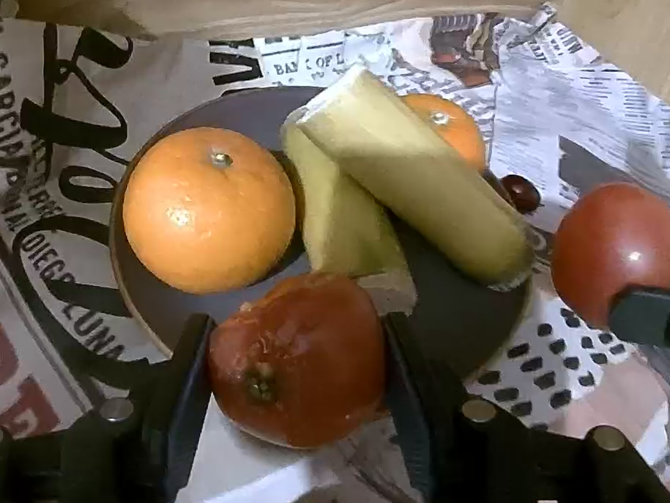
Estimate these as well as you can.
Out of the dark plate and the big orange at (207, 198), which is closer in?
The big orange
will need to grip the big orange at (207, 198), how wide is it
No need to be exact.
Approx. 6 cm
